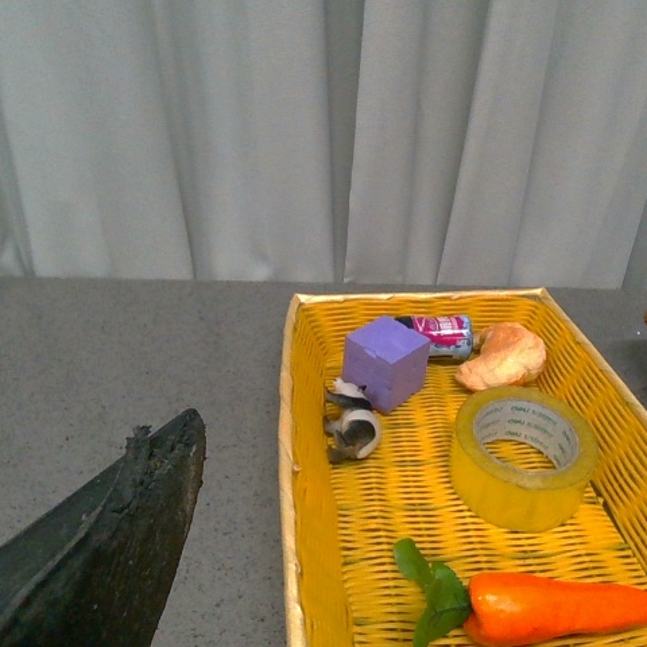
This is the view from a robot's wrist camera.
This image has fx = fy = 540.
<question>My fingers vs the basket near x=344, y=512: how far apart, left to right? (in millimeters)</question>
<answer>33 millimeters to the left</answer>
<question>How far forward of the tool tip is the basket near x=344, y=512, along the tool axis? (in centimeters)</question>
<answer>approximately 20.5 centimeters</answer>
